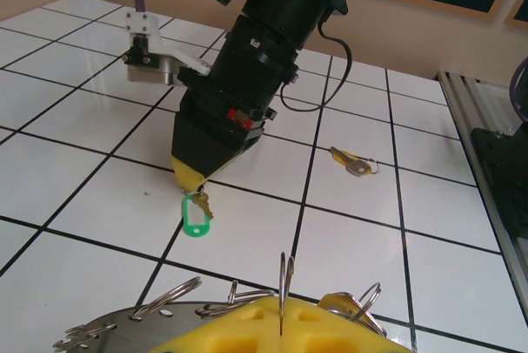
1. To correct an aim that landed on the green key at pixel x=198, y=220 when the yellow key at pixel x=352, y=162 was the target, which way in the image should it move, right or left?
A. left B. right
B.
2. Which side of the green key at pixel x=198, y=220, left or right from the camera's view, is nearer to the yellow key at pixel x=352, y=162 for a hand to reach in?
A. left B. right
B.
